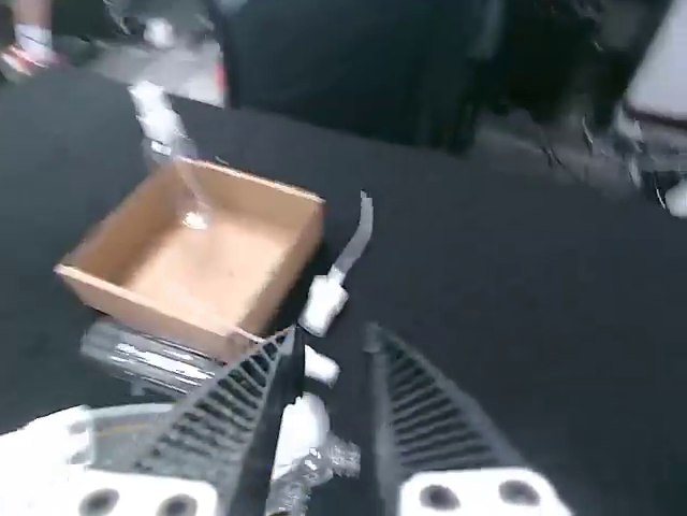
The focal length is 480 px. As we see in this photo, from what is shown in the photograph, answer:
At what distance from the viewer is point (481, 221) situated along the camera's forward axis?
1.421ft

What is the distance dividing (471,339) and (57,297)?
1.111 ft

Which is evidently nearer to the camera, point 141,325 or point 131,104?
point 141,325

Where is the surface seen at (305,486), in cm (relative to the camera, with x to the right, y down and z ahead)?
(-3.0, 14.6, 31.1)

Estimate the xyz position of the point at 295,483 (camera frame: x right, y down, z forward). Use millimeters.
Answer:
(-36, 143, 309)

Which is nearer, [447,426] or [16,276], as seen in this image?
[447,426]

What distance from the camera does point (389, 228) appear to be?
1.419 ft

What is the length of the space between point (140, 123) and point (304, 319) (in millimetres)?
310

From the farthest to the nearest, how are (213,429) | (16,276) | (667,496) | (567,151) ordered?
1. (567,151)
2. (16,276)
3. (667,496)
4. (213,429)

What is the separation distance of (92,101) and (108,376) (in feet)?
1.129

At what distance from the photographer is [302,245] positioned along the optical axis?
0.393 metres

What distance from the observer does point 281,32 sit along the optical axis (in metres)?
0.668

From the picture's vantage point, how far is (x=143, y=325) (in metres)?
0.372

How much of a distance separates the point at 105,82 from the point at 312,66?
0.882 feet

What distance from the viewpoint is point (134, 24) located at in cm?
219.7

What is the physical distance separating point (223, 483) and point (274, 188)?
1.144ft

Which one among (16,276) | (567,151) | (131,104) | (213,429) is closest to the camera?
(213,429)

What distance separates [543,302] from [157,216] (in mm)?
341

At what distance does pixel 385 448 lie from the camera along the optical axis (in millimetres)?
89

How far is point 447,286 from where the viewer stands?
39.6cm

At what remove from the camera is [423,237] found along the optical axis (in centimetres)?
42.5

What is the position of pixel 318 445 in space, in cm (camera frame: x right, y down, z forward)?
(-2.2, 12.3, 32.0)

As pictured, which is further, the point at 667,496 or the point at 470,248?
the point at 470,248
